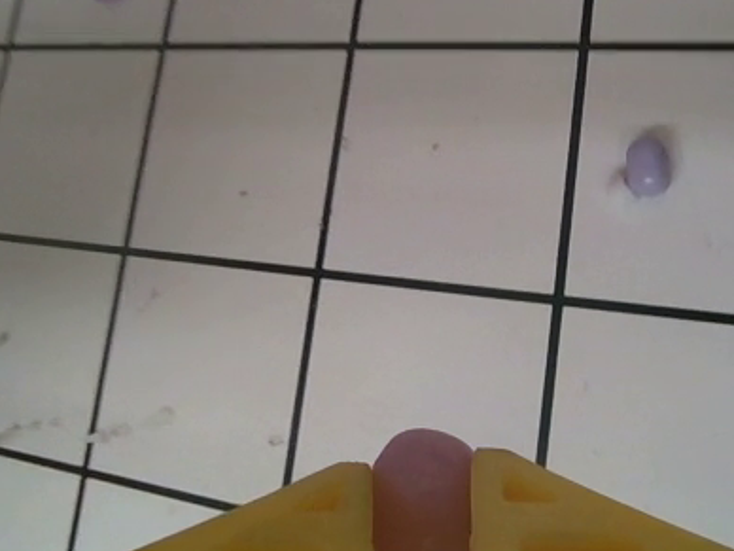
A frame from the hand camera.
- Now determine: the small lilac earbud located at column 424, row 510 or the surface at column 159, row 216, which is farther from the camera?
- The surface at column 159, row 216.
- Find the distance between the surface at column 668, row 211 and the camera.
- 10.5 inches.
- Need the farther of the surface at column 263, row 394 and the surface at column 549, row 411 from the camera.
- The surface at column 263, row 394.
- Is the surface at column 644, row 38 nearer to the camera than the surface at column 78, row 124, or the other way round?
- The surface at column 644, row 38.
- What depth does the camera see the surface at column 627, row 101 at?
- 10.9 inches.
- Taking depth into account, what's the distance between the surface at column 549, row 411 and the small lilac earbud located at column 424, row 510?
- 7.8 inches.
